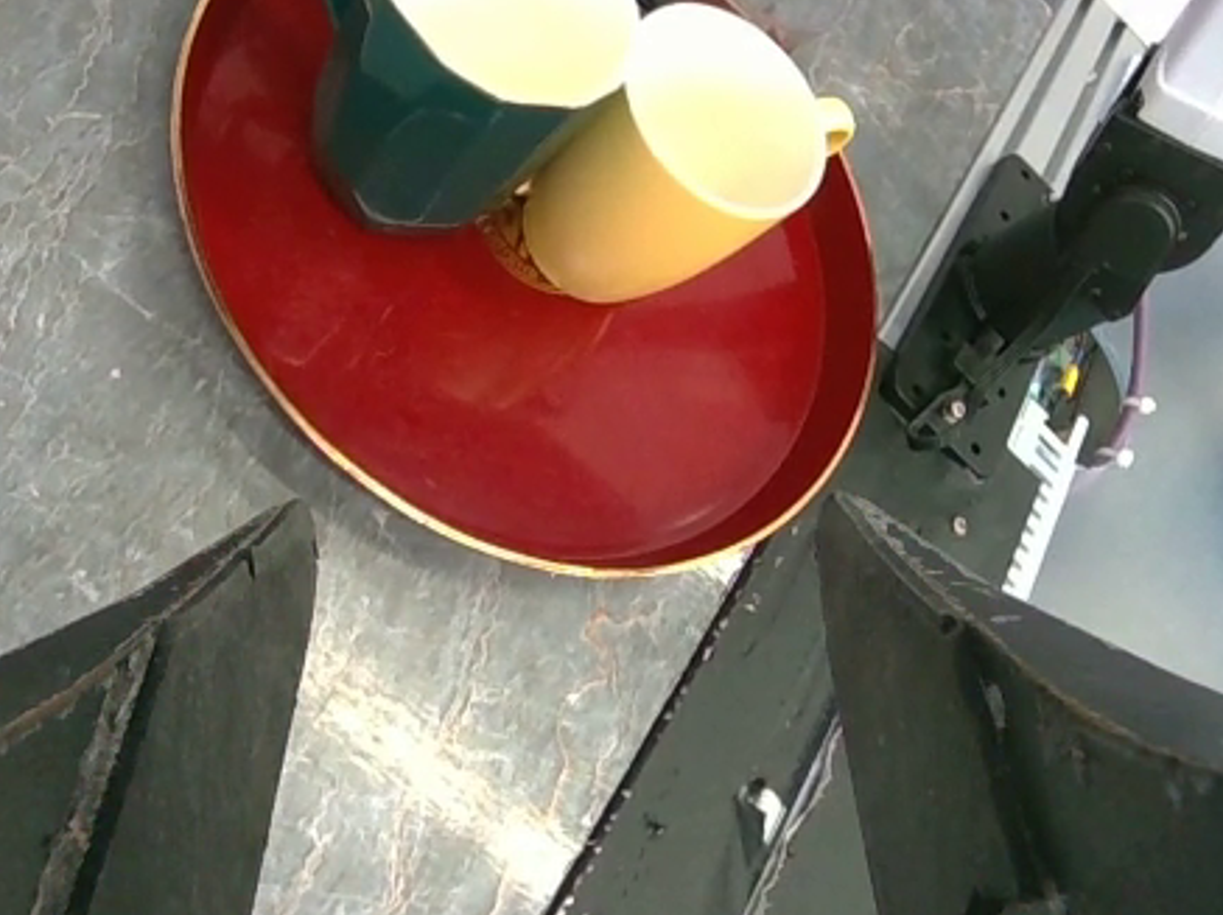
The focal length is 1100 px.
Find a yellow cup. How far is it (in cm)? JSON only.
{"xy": [715, 141], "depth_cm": 35.8}
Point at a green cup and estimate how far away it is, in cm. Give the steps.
Position in the image: (485, 23)
Endpoints: (335, 34), (635, 22)
Span in the image = √((635 - 335)² + (34 - 22)²) = 300 px
Physical span ≈ 9.2 cm
Distance = focal length · physical span / span in the image = 1100 · 9.2 / 300 = 33.7 cm
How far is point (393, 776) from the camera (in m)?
0.34
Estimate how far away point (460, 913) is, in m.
0.34
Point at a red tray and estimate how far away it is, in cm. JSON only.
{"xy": [558, 435], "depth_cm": 41.2}
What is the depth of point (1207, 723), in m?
0.07
